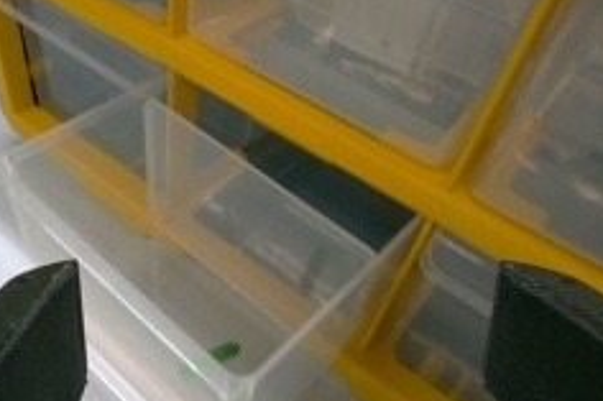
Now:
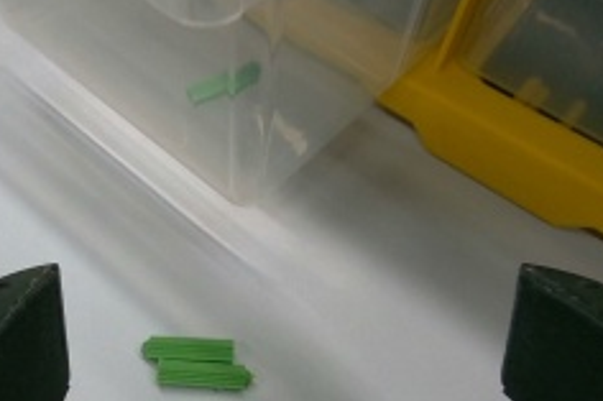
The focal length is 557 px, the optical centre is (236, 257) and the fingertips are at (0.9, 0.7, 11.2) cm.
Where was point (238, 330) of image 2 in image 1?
out of view
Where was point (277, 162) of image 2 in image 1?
out of view
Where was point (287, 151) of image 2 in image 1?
out of view
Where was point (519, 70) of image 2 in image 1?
[420, 356]
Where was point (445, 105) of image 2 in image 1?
[370, 379]
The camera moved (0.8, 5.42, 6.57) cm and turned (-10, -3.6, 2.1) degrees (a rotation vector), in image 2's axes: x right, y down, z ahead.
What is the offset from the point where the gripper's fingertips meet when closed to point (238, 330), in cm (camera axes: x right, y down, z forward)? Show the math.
Same point in image 1: out of view, so can't triangulate
Depth ≈ 15.8 cm
Right of the camera = (x - centre x) × depth / focal length = (238 - 236) × 15.8 / 557 = 0.1 cm
Down from the camera = (y - centre y) × depth / focal length = (330 - 257) × 15.8 / 557 = 2.1 cm
From the fingertips = (right, down, depth) - fingertips = (0.1, 2.1, 15.8) - (0.9, 0.7, 11.2) = (-0.8, 1.4, 4.6) cm
Between the fingers? no
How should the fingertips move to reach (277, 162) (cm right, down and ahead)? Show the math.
Same point in image 1: out of view, so can't triangulate
Depth ≈ 14.2 cm
Right of the camera = (x - centre x) × depth / focal length = (277 - 236) × 14.2 / 557 = 1.0 cm
Down from the camera = (y - centre y) × depth / focal length = (162 - 257) × 14.2 / 557 = -2.4 cm
From the fingertips = (right, down, depth) - fingertips = (1.0, -2.4, 14.2) - (0.9, 0.7, 11.2) = (0.1, -3.1, 3.0) cm
Between the fingers? no
